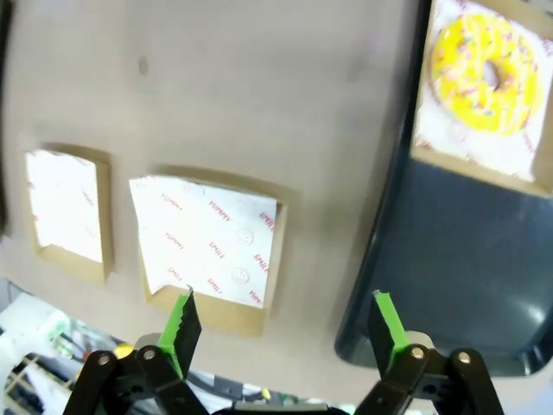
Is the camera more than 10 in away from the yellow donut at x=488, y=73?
no
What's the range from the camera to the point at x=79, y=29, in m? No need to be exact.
It's 0.24 m away.
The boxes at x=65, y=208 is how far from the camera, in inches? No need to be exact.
Roughly 12 in from the viewpoint.
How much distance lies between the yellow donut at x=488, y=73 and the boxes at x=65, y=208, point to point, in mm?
About 439 mm apart.
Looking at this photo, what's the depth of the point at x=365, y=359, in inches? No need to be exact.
About 11 in.
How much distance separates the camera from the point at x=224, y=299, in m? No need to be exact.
The point at x=224, y=299 sits about 0.32 m away.
